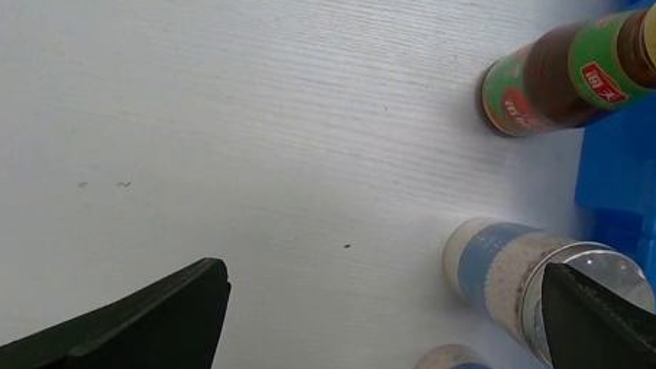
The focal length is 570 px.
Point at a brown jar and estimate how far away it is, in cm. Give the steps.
Position in the image: (588, 68)
Opposite edges: (595, 21), (628, 104)
Apparent size = √((628 − 595)² + (104 − 21)²) = 89 px
Actual size ≈ 3.8 cm
Depth = focal length × actual size ÷ apparent size = 570 × 3.8 ÷ 89 = 24.3 cm
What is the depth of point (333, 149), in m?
0.36
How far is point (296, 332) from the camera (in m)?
0.36
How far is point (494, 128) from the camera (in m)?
0.38
